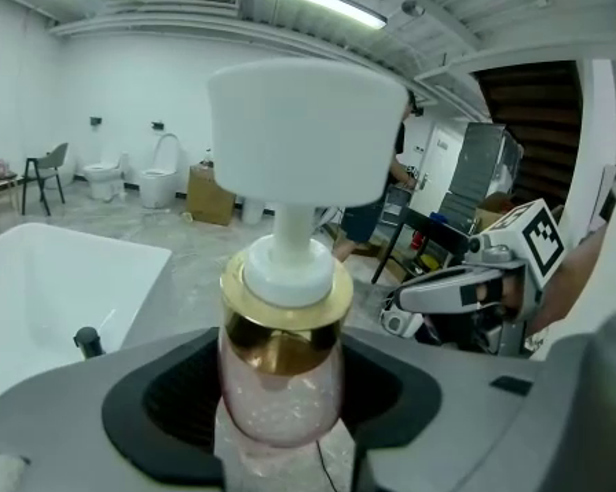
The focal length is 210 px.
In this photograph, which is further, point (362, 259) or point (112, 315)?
point (362, 259)

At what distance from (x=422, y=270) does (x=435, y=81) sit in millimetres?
2658

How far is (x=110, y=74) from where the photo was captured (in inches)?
62.90

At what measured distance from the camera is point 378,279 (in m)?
2.33

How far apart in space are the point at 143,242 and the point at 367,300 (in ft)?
6.92

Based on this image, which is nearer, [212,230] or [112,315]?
[112,315]

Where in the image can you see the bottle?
(278,379)

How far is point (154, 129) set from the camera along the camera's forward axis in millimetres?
2212

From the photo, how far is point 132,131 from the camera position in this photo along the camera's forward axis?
210.2 centimetres

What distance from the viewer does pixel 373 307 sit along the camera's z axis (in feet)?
5.99

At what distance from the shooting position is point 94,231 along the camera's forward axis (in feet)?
4.32

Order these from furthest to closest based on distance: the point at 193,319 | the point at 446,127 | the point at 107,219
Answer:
the point at 446,127 > the point at 107,219 > the point at 193,319

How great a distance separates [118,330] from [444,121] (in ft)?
16.21

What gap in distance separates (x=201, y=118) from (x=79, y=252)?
8.862 ft

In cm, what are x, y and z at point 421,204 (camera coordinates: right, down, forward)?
(220.5, -76.8, 383.9)

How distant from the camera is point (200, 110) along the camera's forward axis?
91.04 inches

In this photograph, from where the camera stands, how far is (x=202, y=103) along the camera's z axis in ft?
7.49

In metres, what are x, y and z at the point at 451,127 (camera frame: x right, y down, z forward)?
(2.876, -2.195, 3.377)
